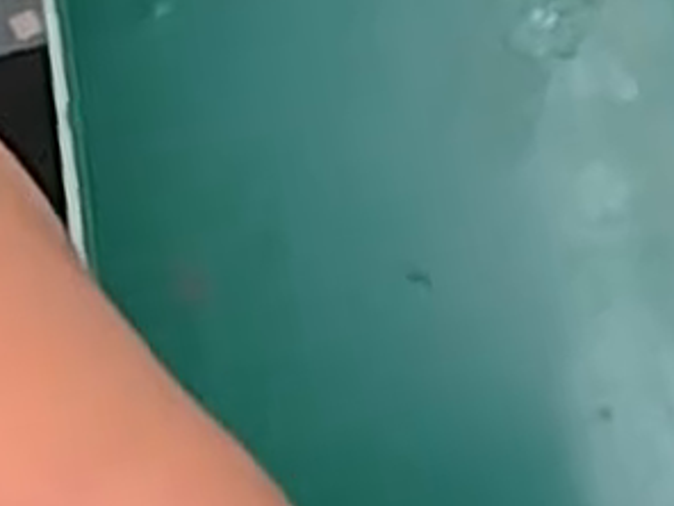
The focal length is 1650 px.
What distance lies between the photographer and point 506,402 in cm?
24.6

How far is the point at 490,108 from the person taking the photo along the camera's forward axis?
0.823 feet

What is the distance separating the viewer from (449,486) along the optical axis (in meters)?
0.25

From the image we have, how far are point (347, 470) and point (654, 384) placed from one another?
0.155ft

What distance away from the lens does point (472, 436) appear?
24.7 cm

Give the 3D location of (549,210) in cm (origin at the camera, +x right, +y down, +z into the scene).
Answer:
(3.2, -0.6, 24.8)

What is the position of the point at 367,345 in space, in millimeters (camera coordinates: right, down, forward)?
(5, 14, 249)

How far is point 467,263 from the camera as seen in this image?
24.9 cm

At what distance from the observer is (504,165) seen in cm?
25.0

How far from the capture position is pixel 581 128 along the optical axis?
24.9 cm

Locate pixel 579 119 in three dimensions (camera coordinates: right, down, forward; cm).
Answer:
(3.7, -2.0, 25.0)

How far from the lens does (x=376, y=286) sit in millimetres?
250

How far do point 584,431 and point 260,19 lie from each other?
7.9cm

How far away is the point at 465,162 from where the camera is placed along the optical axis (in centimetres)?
25.0
